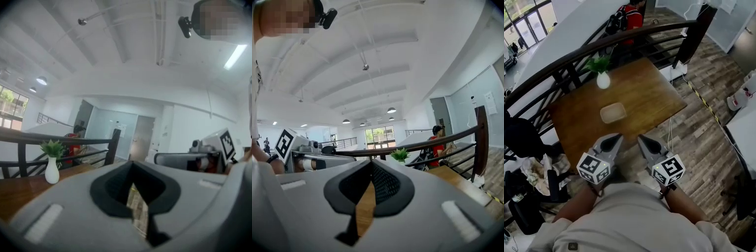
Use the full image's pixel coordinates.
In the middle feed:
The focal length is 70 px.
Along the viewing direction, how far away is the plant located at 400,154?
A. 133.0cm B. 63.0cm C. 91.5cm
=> B
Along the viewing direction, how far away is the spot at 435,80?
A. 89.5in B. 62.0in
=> B
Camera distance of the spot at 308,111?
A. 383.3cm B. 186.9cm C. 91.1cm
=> A
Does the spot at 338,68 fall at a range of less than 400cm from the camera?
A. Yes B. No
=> A
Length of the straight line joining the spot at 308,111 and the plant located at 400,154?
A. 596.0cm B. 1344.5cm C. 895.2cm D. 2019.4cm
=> A
